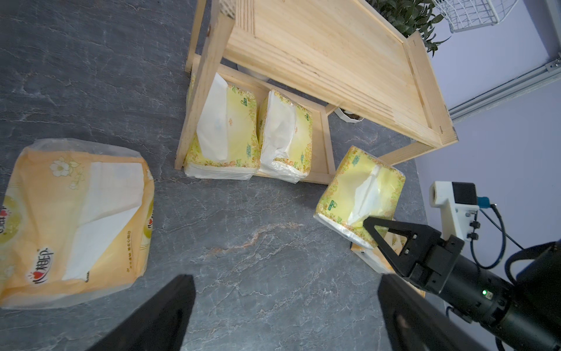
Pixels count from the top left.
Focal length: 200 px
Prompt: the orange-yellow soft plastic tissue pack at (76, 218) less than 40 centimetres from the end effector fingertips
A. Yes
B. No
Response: A

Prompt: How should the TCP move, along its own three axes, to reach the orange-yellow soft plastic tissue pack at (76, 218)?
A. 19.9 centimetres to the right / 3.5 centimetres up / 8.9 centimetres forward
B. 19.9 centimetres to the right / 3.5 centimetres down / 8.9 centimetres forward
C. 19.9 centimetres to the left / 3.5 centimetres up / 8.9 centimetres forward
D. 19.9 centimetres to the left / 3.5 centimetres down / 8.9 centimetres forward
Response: D

